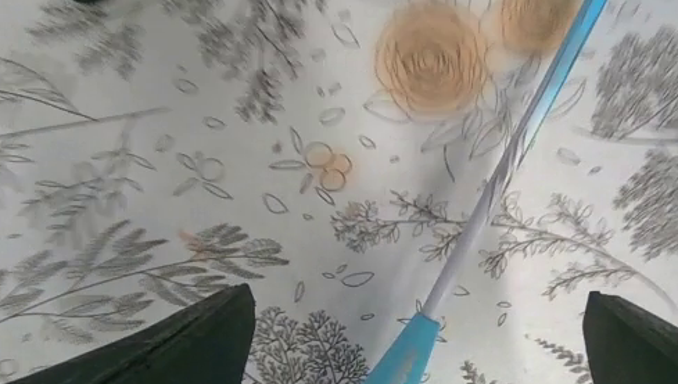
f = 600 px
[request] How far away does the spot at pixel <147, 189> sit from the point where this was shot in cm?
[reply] About 21.4 cm.
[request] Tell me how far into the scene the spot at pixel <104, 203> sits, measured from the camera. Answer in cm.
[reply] About 21.5 cm.
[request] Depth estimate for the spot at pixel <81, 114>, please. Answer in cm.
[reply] About 21.5 cm.
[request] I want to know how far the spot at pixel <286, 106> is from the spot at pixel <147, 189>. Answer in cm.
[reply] About 5.5 cm.
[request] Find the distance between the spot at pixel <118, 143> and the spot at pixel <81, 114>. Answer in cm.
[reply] About 1.5 cm.
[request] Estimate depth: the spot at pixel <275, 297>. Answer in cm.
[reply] About 21.3 cm.
